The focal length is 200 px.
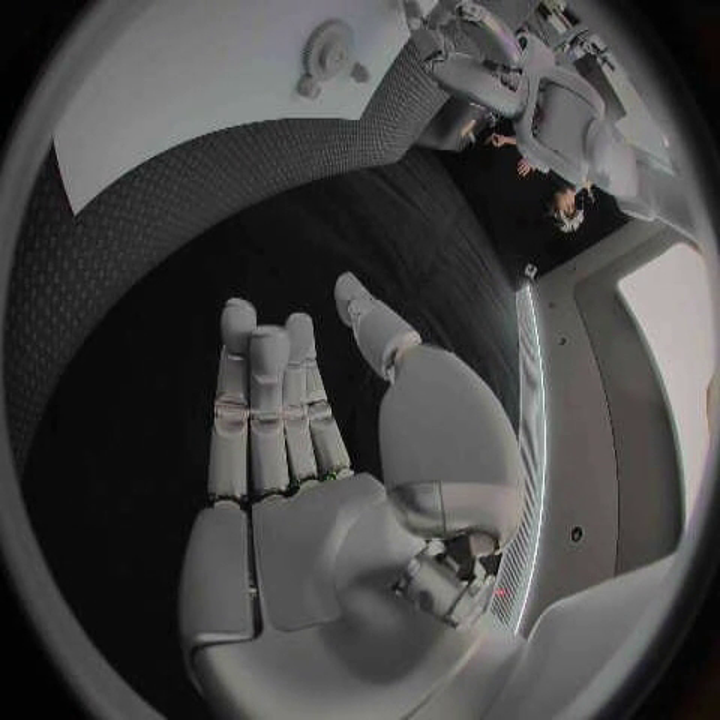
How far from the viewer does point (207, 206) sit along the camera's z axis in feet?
0.593

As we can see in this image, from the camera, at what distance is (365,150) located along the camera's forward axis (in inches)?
15.18

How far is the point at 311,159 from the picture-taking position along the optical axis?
27.9 cm

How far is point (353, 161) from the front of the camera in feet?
1.275

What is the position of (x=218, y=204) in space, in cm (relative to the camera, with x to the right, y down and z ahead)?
(-17.3, -15.8, 19.5)

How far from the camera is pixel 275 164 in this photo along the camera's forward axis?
223mm

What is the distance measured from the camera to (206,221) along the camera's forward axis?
0.641 ft

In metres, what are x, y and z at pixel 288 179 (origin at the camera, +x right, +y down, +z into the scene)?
(-0.108, -0.241, 0.276)

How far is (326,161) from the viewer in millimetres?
315

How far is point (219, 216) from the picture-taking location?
21.3 cm

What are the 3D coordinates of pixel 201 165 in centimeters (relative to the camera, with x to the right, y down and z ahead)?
(-15.5, -15.8, 13.4)

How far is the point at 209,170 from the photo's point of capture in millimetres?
146
